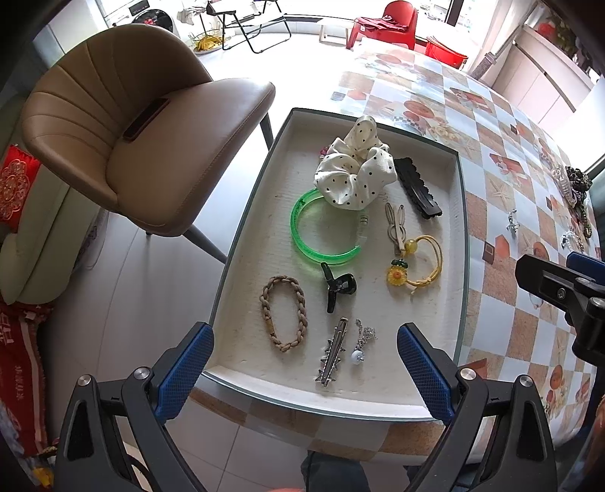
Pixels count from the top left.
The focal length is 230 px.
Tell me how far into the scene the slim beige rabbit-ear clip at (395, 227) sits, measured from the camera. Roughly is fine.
I'd say 22 cm.
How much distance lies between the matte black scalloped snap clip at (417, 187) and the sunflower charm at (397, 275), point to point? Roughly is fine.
Around 11 cm.
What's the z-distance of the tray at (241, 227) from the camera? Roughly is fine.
I'd say 19 cm.
